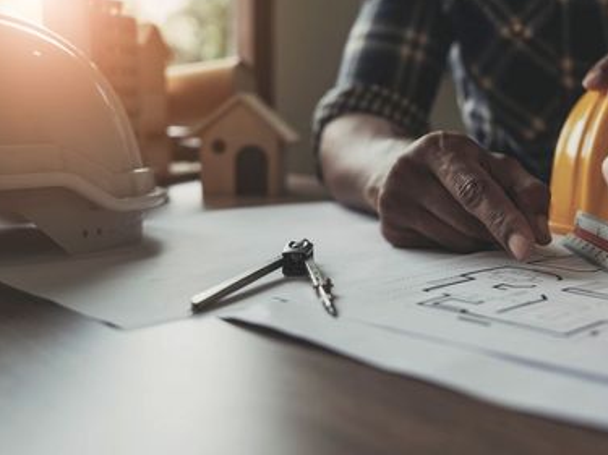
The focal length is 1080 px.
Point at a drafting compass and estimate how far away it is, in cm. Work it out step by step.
Location: (289, 267)
Opposite edges: (192, 298), (320, 269)
Size in the image = √((320 − 192)² + (298 − 269)²) = 131 px
Real size ≈ 8.2 cm
Distance from the camera = focal length × real size / size in the image = 1080 × 8.2 / 131 = 67.6 cm
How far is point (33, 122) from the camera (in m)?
0.751
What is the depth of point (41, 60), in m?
0.757
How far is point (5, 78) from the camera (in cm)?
74.2
